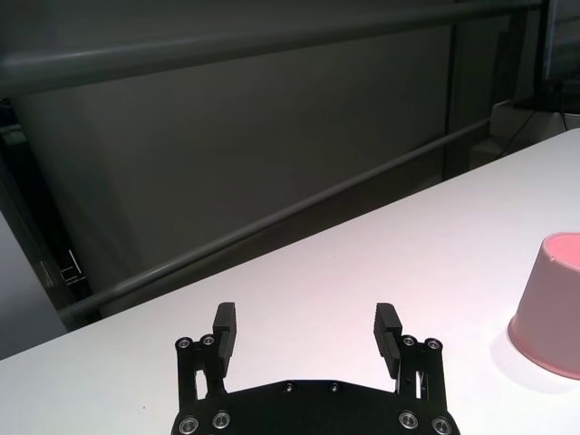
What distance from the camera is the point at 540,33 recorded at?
0.843 m

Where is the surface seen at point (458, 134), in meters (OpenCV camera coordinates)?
(0.544, -0.262, 1.124)

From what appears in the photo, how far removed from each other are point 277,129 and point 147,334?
703mm

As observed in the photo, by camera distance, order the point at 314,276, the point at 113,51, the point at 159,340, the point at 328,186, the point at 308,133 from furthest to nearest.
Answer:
the point at 328,186
the point at 308,133
the point at 113,51
the point at 314,276
the point at 159,340

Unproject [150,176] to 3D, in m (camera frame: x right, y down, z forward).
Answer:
(-0.296, -0.088, 0.770)

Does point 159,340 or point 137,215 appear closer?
point 159,340

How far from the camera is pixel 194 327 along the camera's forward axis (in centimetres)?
32.8

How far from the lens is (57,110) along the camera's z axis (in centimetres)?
63.9

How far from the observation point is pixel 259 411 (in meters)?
0.100

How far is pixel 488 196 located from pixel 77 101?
70.8cm

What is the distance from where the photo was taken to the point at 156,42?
20.12 inches

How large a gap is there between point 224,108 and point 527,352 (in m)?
0.738

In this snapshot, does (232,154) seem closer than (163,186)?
No

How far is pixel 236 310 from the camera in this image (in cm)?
34.3

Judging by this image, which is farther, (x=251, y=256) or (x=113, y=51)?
(x=251, y=256)

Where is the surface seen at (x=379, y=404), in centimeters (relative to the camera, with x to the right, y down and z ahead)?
(2.7, 5.4, 10.1)

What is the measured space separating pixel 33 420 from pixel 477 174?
612 millimetres

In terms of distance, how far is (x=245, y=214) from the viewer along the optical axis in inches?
37.76

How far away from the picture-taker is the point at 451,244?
1.311 ft

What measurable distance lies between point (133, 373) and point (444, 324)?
0.858 feet

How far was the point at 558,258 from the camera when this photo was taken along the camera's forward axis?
8.95 inches

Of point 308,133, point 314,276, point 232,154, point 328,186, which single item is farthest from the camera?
point 328,186

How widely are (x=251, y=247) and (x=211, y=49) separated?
1.891 ft
